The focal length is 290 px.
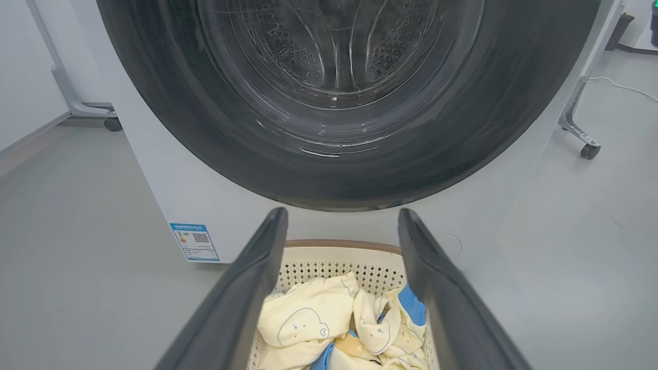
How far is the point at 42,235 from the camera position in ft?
2.235

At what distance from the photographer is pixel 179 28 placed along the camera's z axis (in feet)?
0.991

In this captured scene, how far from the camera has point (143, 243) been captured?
0.660m

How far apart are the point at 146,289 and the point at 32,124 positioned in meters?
0.808

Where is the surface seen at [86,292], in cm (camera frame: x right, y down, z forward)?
(-46.8, 20.9, 56.5)

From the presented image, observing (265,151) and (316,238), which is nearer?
(265,151)

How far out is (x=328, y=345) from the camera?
0.417 metres

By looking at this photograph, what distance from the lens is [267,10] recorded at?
1.093ft

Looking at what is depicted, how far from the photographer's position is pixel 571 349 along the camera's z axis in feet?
1.532

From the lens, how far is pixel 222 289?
74 mm

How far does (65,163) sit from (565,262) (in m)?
1.413

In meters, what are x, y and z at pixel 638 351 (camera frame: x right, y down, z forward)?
(0.540, 0.291, 0.457)

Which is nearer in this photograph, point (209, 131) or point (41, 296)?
point (209, 131)

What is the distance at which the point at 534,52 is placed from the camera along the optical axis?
0.266 metres

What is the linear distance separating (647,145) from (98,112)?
2.089m

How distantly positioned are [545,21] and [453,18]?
0.091 meters

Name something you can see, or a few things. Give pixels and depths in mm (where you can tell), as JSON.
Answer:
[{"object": "glossy black washing machine door", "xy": [343, 87], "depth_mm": 391}, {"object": "basket", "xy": [343, 246], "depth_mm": 477}, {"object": "white cable", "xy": [646, 94]}]

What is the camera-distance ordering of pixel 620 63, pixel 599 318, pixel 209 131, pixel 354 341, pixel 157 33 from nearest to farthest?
pixel 157 33 < pixel 209 131 < pixel 354 341 < pixel 599 318 < pixel 620 63
